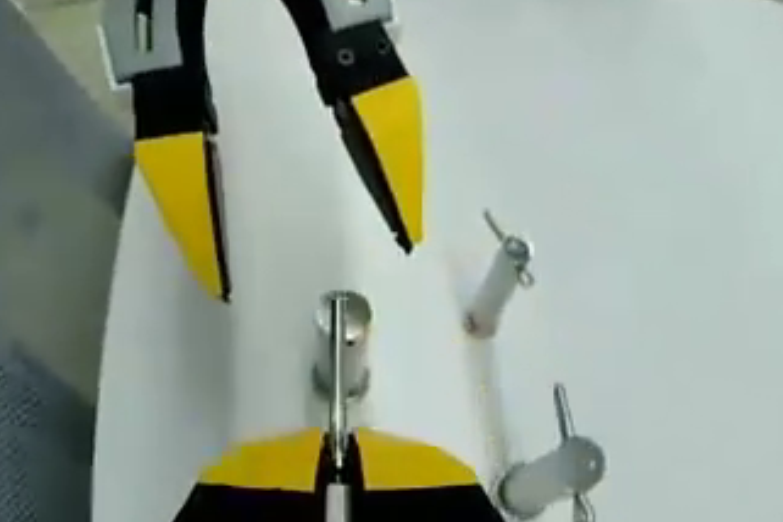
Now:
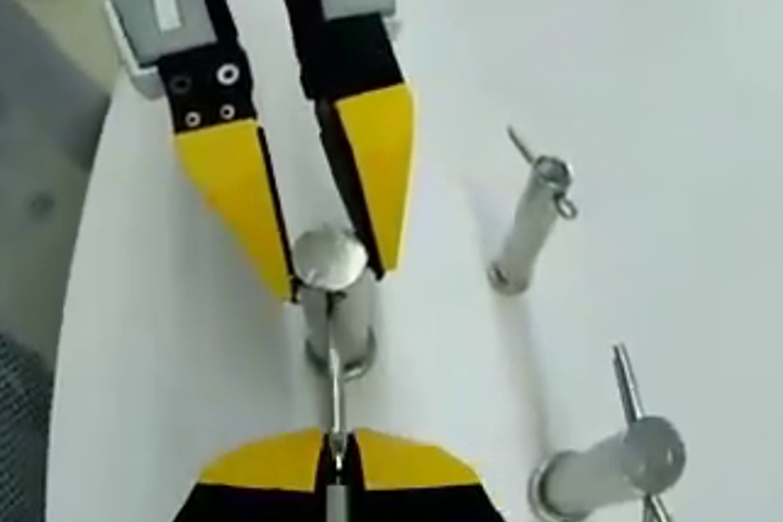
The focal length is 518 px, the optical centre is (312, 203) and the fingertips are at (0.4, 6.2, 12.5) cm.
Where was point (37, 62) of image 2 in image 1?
[71, 108]
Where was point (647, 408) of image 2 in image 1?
[577, 430]
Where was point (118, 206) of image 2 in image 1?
[143, 244]
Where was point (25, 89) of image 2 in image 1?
[60, 130]
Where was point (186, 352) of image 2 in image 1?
[212, 376]
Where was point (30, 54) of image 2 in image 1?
[65, 101]
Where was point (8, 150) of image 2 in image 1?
[42, 182]
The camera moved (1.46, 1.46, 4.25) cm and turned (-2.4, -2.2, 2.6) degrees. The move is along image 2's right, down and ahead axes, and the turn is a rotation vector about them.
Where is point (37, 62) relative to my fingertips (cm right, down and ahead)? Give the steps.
Same point in image 1: (71, 108)
Lens distortion: too large to triangulate
Depth by eye ≈ 25.6 cm
Right of the camera ≈ -15.6 cm
Down from the camera ≈ -8.0 cm
From the fingertips = (right, down, depth) - fingertips = (-15.6, -8.0, 25.6) - (0.4, 6.2, 12.5) = (-16.0, -14.2, 13.1) cm
Between the fingers? no
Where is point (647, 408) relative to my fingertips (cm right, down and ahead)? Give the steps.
Same point in image 1: (577, 430)
Lens distortion: too large to triangulate
Depth by eye ≈ 15.2 cm
Right of the camera ≈ 12.4 cm
Down from the camera ≈ 7.6 cm
From the fingertips = (right, down, depth) - fingertips = (12.4, 7.6, 15.2) - (0.4, 6.2, 12.5) = (12.0, 1.4, 2.7) cm
Between the fingers? no
